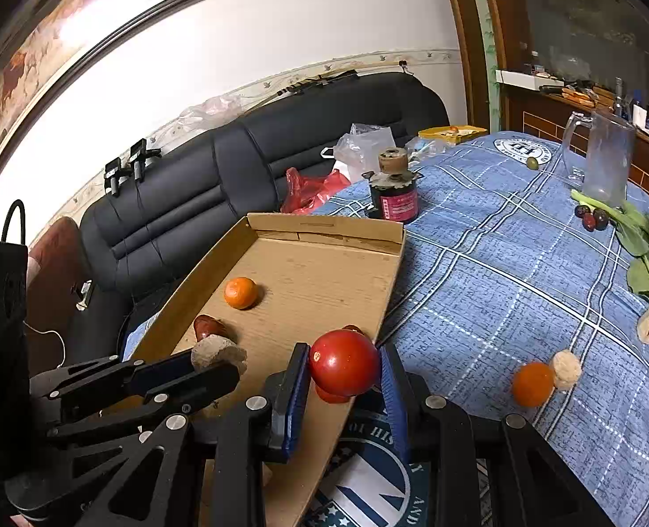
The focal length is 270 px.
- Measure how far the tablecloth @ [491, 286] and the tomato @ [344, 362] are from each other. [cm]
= 18.9
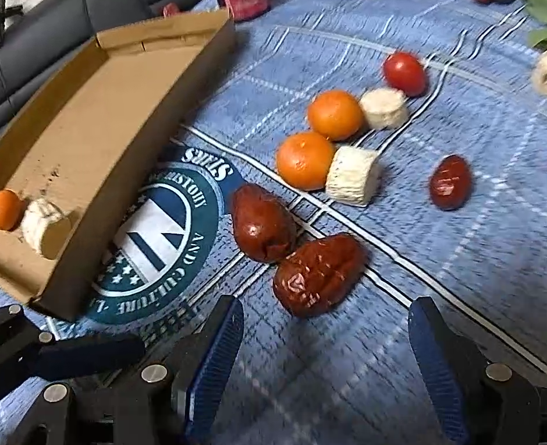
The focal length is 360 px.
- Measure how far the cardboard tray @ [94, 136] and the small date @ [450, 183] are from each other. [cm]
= 28.8
